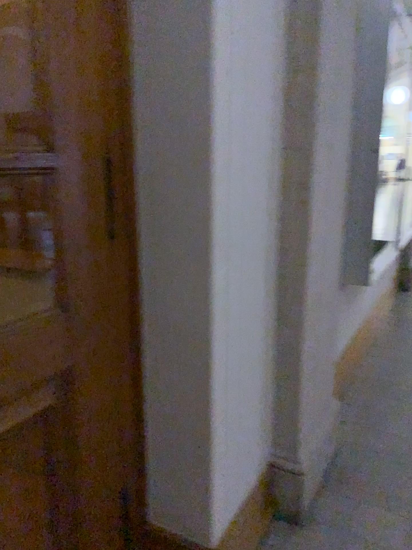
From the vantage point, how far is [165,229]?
127 cm

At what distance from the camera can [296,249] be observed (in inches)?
65.2

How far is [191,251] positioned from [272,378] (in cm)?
78

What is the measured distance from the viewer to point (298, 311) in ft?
5.81

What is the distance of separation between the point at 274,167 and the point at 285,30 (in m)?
0.43

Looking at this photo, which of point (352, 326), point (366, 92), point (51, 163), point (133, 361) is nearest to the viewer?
point (51, 163)

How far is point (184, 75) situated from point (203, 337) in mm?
707

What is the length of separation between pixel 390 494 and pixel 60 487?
1482mm

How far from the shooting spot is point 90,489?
1329 mm

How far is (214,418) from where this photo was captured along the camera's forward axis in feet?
4.79

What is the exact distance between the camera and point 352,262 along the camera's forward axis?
2.73m

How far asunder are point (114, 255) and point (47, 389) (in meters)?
0.37

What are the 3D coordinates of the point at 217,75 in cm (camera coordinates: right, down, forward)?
(3, -51, 120)

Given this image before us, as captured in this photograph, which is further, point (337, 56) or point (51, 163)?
point (337, 56)

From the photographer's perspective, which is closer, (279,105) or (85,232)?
(85,232)

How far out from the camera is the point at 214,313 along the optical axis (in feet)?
4.50

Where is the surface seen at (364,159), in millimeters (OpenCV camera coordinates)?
(897, -617, 2564)

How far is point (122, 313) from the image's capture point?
1285 millimetres

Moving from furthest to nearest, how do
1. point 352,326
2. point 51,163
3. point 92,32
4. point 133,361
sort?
point 352,326 → point 133,361 → point 92,32 → point 51,163

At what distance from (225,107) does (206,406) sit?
0.86 m

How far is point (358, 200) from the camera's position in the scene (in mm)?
2598

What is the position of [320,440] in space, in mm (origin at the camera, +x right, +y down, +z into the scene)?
(575, 859, 2287)

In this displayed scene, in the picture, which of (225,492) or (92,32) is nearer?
(92,32)
